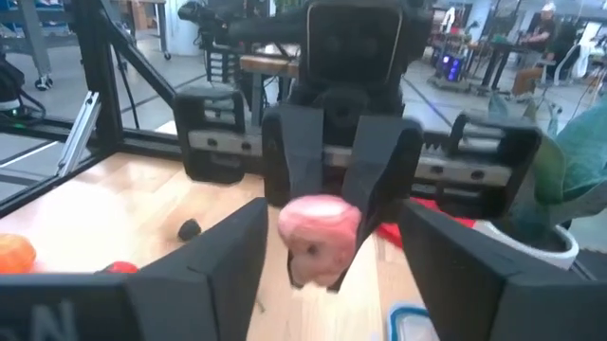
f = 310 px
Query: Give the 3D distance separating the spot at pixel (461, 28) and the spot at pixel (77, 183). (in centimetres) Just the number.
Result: 516.0
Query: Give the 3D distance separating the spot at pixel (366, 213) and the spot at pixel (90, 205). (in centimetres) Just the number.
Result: 44.7
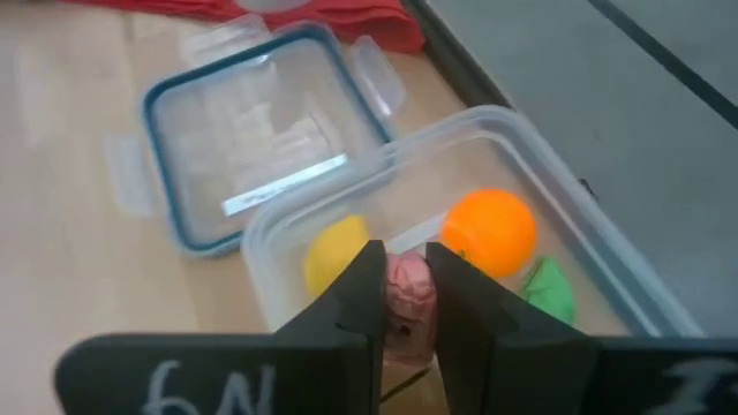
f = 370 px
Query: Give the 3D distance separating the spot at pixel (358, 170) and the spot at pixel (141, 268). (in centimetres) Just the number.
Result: 17.2
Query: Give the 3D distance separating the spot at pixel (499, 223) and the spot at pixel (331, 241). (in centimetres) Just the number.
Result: 9.5
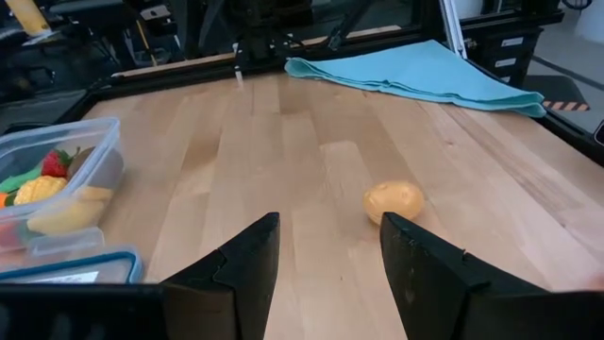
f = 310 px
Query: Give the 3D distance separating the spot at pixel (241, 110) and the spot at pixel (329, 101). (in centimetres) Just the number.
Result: 15.1
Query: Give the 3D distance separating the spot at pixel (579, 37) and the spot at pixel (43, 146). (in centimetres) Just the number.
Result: 361.6
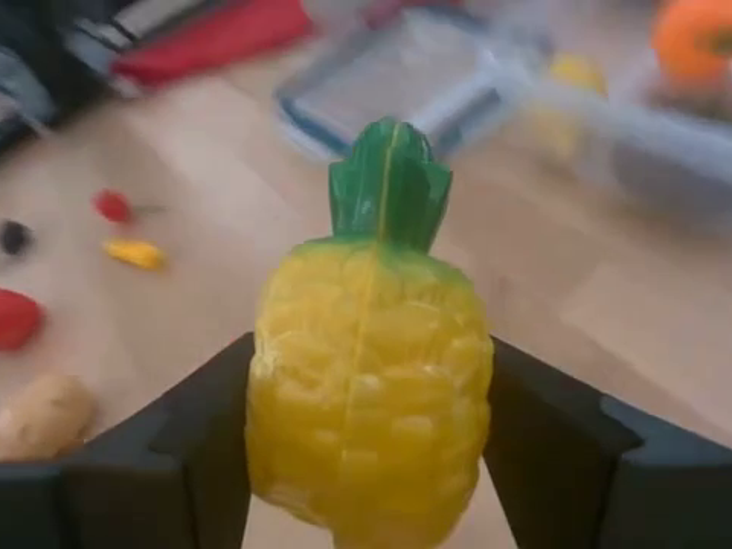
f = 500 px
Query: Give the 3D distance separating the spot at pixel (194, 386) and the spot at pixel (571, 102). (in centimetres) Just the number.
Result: 23.1
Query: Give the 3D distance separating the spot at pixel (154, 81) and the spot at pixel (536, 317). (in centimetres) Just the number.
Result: 47.9
